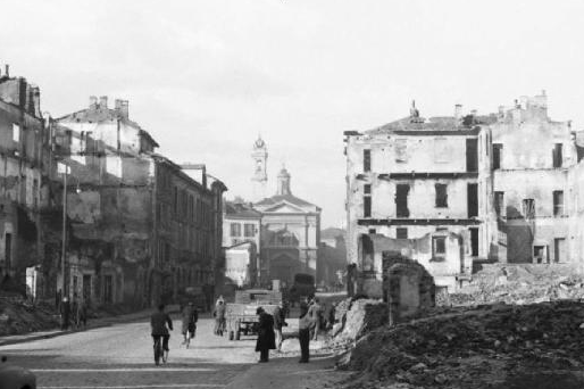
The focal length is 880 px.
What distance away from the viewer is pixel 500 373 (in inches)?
543

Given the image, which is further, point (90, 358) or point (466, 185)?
point (466, 185)

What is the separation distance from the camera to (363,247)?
59.5 meters

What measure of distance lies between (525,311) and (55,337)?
19180 millimetres

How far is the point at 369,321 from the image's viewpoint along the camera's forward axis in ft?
85.4

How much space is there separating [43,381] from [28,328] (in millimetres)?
17843

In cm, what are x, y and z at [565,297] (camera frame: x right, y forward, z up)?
(1225, 3929, -461)

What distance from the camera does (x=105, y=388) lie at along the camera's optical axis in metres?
15.9

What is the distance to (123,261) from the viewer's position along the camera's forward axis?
2253 inches

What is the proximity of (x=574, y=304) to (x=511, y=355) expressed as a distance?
14.5 feet

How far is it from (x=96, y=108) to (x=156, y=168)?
21.8ft

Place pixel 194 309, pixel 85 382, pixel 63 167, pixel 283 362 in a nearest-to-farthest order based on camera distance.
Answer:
pixel 85 382, pixel 283 362, pixel 194 309, pixel 63 167

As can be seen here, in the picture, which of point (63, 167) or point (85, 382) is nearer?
point (85, 382)

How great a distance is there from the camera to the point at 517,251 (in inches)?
2502

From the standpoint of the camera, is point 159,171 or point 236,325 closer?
point 236,325

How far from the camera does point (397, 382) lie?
14.0m

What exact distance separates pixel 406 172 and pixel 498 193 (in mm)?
7019

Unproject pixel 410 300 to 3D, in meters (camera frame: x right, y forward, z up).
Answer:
(3.18, 23.54, -2.85)

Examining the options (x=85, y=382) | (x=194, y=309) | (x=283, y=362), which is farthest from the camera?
(x=194, y=309)

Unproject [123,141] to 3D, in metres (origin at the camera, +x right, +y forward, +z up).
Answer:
(-11.53, 60.10, 3.61)

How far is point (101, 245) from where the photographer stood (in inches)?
2158

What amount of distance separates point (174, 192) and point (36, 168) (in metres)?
17.4

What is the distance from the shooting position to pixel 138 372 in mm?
18895
